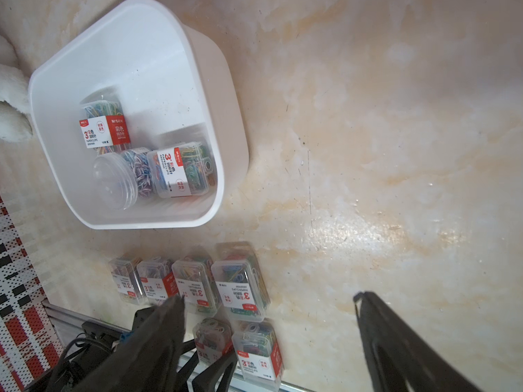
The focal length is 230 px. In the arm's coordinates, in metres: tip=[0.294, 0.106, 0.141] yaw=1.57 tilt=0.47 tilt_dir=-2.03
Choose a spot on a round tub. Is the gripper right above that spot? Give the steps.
Round tub: at (115, 181)
Where the gripper would land: (331, 204)
Error right in the image ≈ -0.218 m
Error up in the image ≈ 0.010 m
Image right, in the arm's axes = (cos(yaw), sin(yaw)) = (cos(1.57), sin(1.57)) = (0.001, 1.000)
Image up, in the arm's axes = (-sin(yaw), cos(yaw)) = (-1.000, 0.001)
Move = error right · image right + error up · image up = -0.218 · (0.001, 1.000) + 0.010 · (-1.000, 0.001) = (-0.010, -0.218) m
Goal = tip + move = (0.294, 0.106) + (-0.010, -0.218) = (0.284, -0.112) m
Length of the move = √((-0.010)² + (-0.218)²) = 0.218 m
Lined up (within 0.02 m)? 0.218 ≥ 0.02, so no
